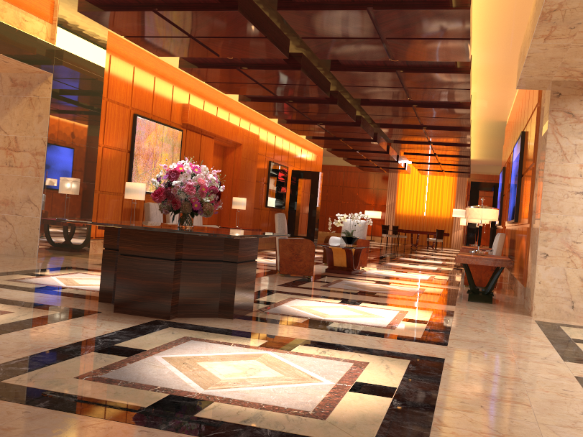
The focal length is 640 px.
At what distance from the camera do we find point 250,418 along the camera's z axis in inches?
114

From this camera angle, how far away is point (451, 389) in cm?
372

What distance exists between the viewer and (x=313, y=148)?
25160mm

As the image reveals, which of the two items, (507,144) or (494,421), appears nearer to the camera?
(494,421)

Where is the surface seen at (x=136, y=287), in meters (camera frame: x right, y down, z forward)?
(-1.29, 0.58, 5.31)

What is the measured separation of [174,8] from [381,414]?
605cm

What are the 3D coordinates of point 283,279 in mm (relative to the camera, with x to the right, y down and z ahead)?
(-114, 887, 9316)

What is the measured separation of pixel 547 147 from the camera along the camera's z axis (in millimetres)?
7299

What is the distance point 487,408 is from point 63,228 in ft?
26.7

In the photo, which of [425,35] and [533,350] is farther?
[425,35]

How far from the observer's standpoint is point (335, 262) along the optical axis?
11.1 m

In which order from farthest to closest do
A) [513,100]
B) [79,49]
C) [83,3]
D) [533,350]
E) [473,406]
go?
[513,100], [79,49], [83,3], [533,350], [473,406]

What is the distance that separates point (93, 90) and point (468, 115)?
24.0ft

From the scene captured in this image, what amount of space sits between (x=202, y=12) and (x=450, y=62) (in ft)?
12.5

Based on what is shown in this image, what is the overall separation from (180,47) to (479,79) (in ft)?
23.1

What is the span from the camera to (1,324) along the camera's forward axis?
4516 millimetres

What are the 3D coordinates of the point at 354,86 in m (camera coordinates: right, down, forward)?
(1.11, -2.31, 11.14)

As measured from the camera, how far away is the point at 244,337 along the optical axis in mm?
4761

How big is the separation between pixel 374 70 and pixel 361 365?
6.69 m

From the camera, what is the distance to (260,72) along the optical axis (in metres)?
10.6

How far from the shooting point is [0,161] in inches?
382

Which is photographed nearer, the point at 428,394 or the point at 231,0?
the point at 428,394

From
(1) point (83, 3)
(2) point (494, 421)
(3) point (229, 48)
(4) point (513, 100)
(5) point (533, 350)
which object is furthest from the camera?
(4) point (513, 100)
